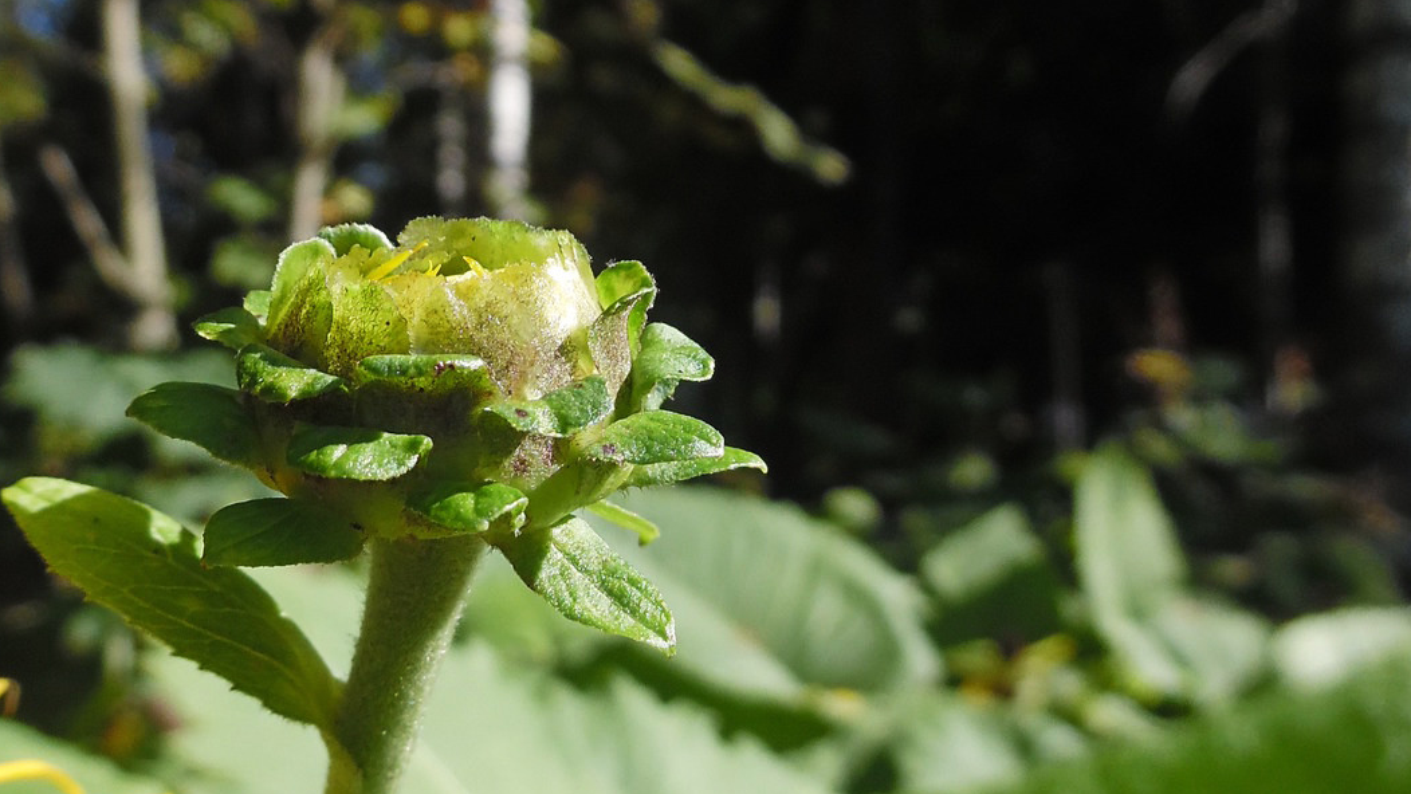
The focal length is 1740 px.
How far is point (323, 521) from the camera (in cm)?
11.4
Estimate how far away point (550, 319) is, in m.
0.11
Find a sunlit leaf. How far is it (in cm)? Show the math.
Position in the image: (171, 590)
Endpoints: (16, 483), (327, 699)
Apparent size = sqrt((327 - 16)^2 + (699 - 483)^2) = 379 px
True size: about 2.7 cm
Depth = focal length * true size / apparent size = 1740 * 2.7 / 379 = 12.4 cm
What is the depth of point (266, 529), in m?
0.11
